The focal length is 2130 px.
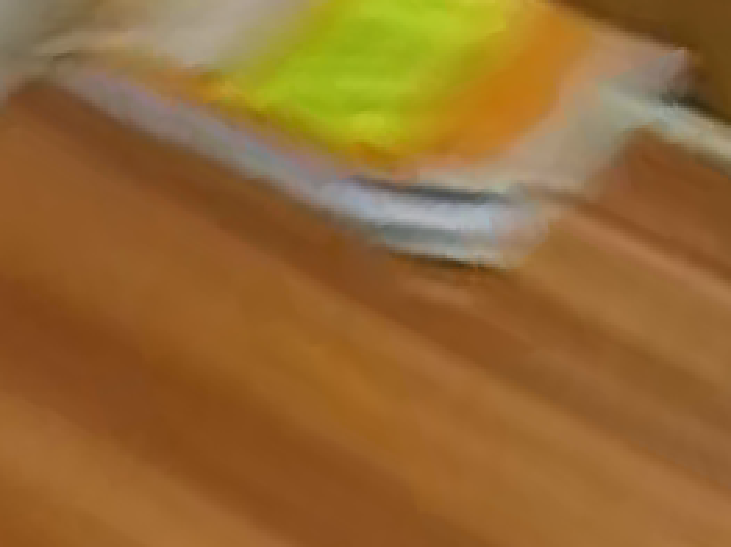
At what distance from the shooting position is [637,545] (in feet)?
2.41

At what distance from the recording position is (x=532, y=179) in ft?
2.80

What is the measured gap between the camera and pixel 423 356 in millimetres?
795

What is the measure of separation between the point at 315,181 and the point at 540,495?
0.17 m

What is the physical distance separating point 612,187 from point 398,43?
0.11 m

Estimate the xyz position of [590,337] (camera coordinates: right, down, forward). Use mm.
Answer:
(85, 24, 804)

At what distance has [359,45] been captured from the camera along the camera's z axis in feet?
2.93

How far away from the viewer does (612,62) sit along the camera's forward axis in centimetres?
89.1

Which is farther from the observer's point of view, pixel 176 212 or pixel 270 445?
pixel 176 212

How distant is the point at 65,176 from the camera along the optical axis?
2.768ft

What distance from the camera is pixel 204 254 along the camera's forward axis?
32.20 inches

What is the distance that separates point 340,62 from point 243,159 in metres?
0.07

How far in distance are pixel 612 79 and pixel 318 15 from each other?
12.9 centimetres

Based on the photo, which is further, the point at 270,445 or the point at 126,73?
the point at 126,73

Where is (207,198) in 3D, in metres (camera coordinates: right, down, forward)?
(-0.062, -0.030, 0.841)

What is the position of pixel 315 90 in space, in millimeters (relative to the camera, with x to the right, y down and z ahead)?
(-20, -75, 874)

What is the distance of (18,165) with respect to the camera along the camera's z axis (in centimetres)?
85.0

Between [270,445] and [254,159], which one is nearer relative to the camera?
[270,445]

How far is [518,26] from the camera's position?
0.90 metres

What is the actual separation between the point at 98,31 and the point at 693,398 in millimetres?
302

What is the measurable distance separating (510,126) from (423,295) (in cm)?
9.0
